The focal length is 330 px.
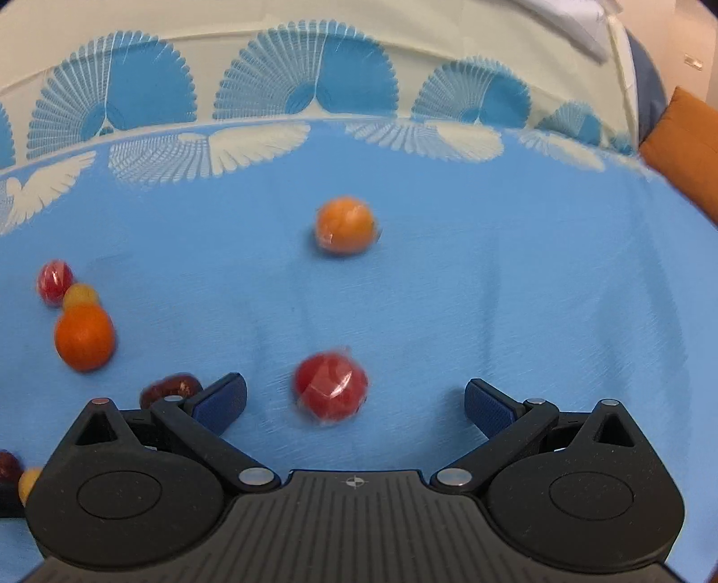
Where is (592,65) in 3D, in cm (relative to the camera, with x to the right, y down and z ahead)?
(55.8, -55.9, 49.4)

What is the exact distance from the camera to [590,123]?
0.563m

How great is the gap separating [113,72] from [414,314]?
0.479 m

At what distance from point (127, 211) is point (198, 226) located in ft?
0.290

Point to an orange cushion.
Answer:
(686, 148)

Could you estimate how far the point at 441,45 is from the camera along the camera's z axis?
0.408 m

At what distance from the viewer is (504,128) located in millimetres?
509

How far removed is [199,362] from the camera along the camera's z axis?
0.149 m

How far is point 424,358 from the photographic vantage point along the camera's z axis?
0.163 m

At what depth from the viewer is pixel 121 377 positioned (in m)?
0.135

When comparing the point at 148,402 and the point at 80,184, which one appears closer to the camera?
the point at 148,402

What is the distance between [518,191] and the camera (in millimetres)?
323

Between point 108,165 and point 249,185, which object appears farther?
point 108,165

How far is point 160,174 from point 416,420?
32.9 cm

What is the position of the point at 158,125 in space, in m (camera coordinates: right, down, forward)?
(-0.266, -0.236, 0.347)

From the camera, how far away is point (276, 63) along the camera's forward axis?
362 mm

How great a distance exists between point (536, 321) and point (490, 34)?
0.542 metres

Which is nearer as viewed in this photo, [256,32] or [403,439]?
[403,439]

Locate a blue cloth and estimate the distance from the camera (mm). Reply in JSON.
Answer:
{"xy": [448, 292], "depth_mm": 199}
